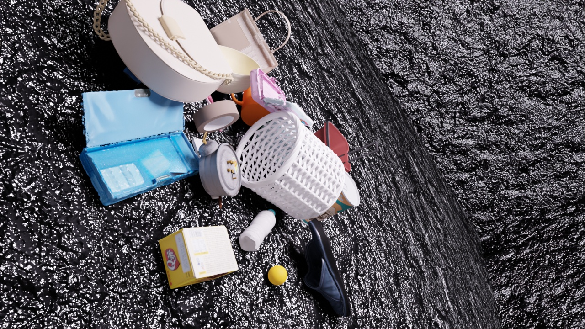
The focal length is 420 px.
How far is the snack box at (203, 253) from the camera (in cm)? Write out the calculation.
Opposite edges: (163, 262), (231, 245)
Physical size ≈ 11.6 cm
Apparent size = √((231 - 163)² + (262 - 245)²) = 70 px
Distance = focal length × physical size / apparent size = 420 × 11.6 / 70 = 69.6 cm
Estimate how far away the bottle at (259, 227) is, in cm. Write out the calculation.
Opposite edges: (272, 209), (243, 250)
Physical size ≈ 10.6 cm
Apparent size = √((272 - 243)² + (250 - 209)²) = 50 px
Distance = focal length × physical size / apparent size = 420 × 10.6 / 50 = 89.0 cm
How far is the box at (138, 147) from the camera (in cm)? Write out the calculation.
Opposite edges: (79, 155), (197, 155)
Physical size ≈ 19.9 cm
Apparent size = 197 - 79 = 118 px
Distance = focal length × physical size / apparent size = 420 × 19.9 / 118 = 70.8 cm
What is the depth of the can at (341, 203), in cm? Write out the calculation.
Opposite edges: (349, 173), (318, 220)
Physical size ≈ 14.6 cm
Apparent size = √((349 - 318)² + (220 - 173)²) = 56 px
Distance = focal length × physical size / apparent size = 420 × 14.6 / 56 = 109.5 cm
